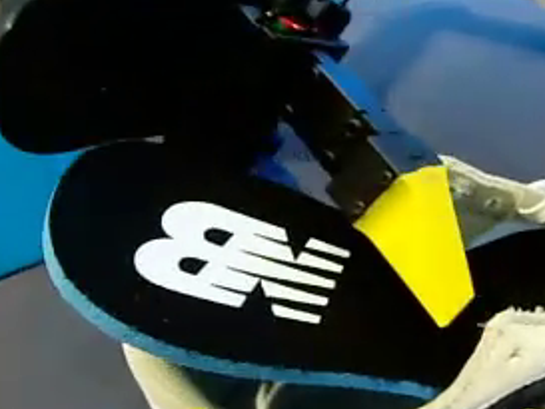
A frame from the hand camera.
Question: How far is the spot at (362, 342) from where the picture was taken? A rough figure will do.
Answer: about 9 centimetres

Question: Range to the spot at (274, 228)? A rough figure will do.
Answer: about 11 centimetres

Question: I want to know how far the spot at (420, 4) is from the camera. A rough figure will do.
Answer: about 67 centimetres

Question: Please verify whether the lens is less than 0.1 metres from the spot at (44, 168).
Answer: no

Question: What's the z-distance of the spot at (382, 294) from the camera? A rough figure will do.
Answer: about 10 centimetres

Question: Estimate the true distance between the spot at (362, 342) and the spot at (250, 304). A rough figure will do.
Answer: about 3 centimetres

